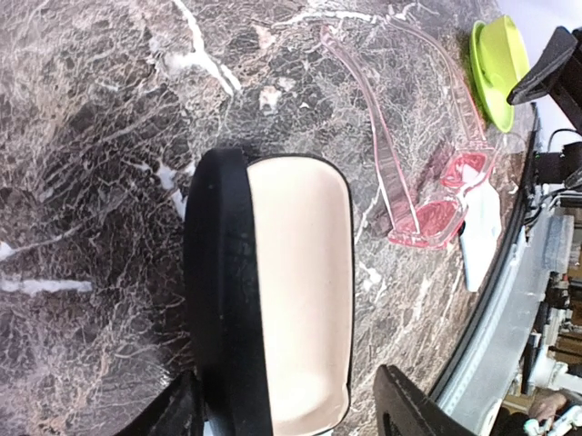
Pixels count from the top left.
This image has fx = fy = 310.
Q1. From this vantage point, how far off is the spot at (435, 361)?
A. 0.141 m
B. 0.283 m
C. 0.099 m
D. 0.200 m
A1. B

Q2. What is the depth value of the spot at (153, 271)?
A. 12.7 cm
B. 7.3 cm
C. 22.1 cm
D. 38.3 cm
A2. A

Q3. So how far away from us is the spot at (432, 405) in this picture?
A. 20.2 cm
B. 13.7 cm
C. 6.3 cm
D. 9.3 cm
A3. C

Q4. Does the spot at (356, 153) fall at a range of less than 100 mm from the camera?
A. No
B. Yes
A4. A

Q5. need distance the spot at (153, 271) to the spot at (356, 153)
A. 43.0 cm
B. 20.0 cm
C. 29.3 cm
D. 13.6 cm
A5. D

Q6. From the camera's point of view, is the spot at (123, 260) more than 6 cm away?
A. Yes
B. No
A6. A

